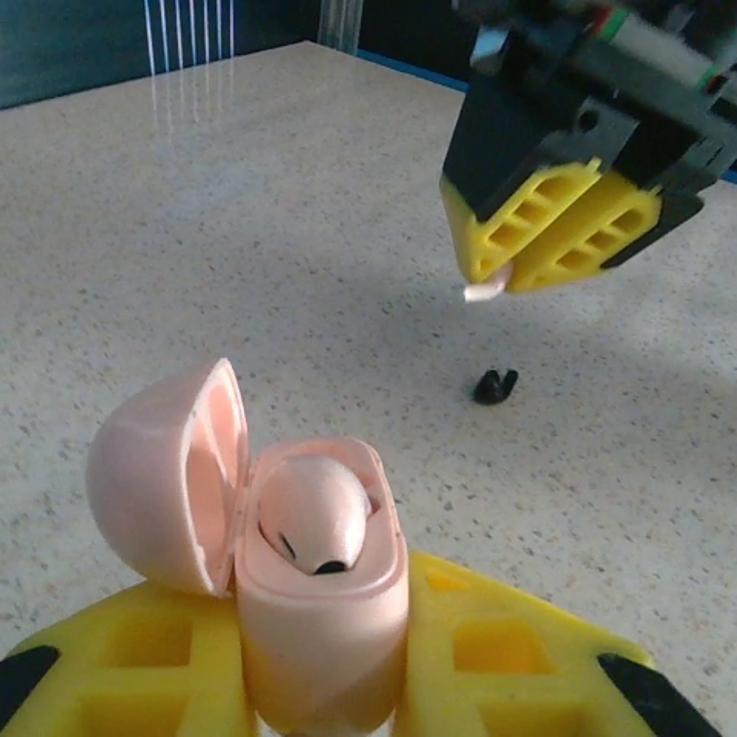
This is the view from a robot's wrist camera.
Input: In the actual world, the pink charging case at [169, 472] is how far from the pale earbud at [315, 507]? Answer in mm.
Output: Around 17 mm, point to point.
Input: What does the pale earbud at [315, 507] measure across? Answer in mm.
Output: It measures about 13 mm.
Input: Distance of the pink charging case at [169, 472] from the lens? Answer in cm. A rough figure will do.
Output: Depth: 6 cm.
